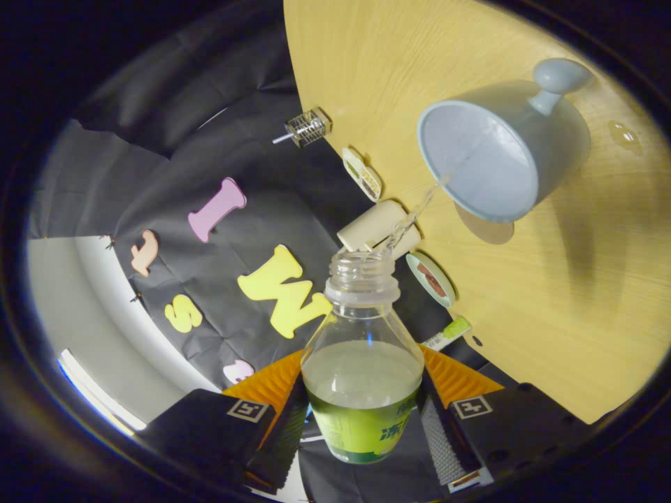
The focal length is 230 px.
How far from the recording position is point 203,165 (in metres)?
0.747

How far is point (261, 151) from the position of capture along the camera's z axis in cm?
72.6

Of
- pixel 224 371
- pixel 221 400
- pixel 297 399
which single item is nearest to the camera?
pixel 221 400

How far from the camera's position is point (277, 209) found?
0.769 metres

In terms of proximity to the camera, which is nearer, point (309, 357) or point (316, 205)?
point (309, 357)

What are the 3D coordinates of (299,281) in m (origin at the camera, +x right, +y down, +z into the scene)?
(-0.135, 0.125, 0.823)

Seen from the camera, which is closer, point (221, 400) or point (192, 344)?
point (221, 400)

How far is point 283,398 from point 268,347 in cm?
96.4

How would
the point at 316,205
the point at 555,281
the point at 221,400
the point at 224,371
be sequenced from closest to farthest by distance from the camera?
1. the point at 221,400
2. the point at 555,281
3. the point at 316,205
4. the point at 224,371

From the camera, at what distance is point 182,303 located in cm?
88.4

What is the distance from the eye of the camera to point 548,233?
0.153 m

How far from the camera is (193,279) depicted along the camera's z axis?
2.819 ft

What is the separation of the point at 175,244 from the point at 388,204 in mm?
926

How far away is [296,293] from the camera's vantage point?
833 mm

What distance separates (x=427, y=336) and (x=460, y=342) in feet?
0.596

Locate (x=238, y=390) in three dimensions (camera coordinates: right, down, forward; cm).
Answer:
(-5.0, 7.6, 8.1)

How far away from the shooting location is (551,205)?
129 mm

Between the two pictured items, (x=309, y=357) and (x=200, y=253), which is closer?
(x=309, y=357)

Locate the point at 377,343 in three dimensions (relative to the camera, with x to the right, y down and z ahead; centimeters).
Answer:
(1.8, 4.8, 9.4)

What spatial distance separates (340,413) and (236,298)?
0.892 meters

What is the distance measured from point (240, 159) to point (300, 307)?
0.695 meters

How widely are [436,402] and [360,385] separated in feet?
0.118

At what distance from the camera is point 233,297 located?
86.0 cm
